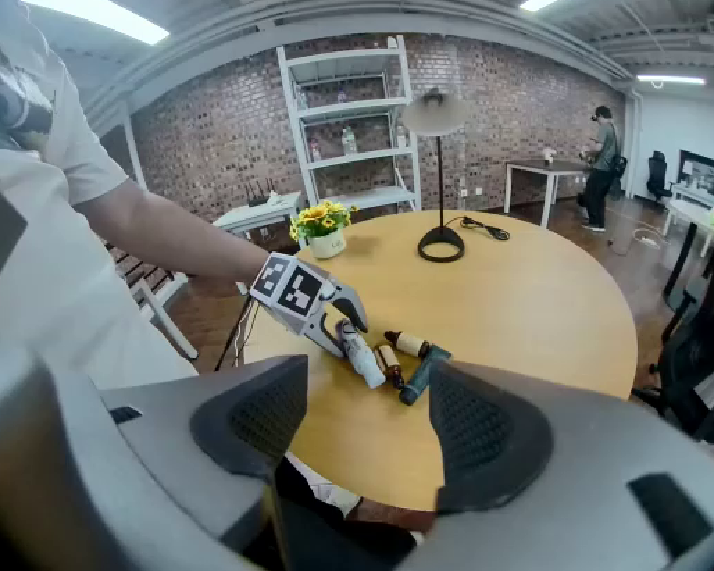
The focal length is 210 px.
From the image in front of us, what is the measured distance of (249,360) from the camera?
0.410 metres

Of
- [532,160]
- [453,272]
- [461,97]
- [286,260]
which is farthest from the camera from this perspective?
[532,160]

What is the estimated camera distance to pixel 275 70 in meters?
1.450

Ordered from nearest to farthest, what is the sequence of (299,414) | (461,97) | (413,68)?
(299,414), (413,68), (461,97)

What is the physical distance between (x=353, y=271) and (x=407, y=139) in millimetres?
2171

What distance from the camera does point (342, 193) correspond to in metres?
2.288

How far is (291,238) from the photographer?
2.542 meters

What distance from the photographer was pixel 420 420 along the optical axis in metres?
0.266

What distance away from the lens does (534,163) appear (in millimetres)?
1915

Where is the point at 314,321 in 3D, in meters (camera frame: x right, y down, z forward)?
(-0.066, 0.056, 0.325)

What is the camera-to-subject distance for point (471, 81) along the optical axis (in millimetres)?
1586

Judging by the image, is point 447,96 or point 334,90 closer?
point 447,96

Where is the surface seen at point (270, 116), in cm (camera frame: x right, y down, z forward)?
(-97.5, -177.6, 173.7)

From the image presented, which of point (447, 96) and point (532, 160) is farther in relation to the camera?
point (532, 160)

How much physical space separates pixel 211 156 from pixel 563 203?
5.241 metres

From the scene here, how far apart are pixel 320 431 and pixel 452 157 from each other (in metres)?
2.843

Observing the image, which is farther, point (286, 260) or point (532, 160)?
point (532, 160)

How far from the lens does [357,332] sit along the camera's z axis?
37.7 centimetres

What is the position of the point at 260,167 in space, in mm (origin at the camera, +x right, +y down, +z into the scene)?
(-1120, -1301, 2042)

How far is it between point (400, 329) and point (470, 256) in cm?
32.9

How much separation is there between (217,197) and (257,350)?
2.575 meters

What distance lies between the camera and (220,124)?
1.699m

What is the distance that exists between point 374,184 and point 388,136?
0.567 m
